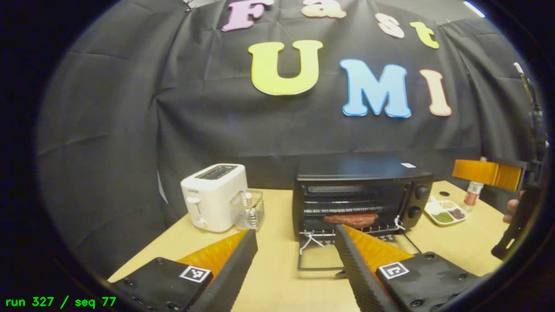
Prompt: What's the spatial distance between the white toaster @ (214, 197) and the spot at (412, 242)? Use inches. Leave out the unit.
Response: 22.9

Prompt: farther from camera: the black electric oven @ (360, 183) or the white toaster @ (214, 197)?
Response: white toaster

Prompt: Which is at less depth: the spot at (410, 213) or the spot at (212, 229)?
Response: spot at (410, 213)

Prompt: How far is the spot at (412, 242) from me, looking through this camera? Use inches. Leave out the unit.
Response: 12.2

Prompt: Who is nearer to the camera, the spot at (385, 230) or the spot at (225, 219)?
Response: spot at (385, 230)

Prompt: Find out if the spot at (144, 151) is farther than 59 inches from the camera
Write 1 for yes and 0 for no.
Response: 0

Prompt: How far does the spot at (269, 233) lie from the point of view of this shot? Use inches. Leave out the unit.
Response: 19.0

